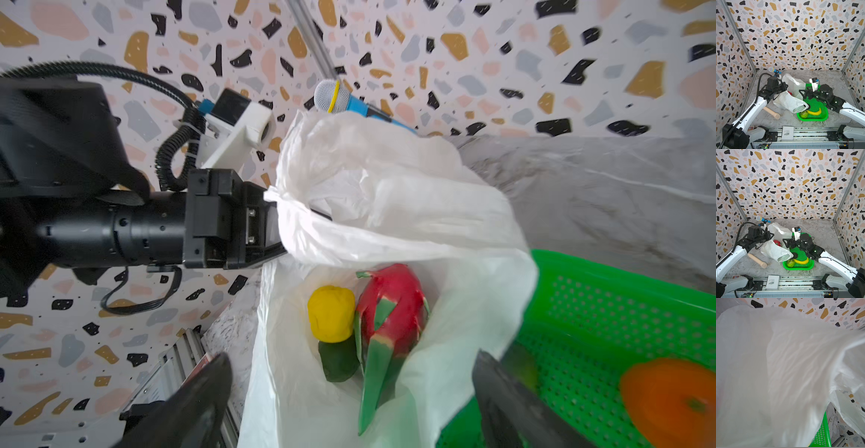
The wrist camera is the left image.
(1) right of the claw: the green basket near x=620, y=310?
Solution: Yes.
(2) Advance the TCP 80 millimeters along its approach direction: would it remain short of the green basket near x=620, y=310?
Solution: Yes.
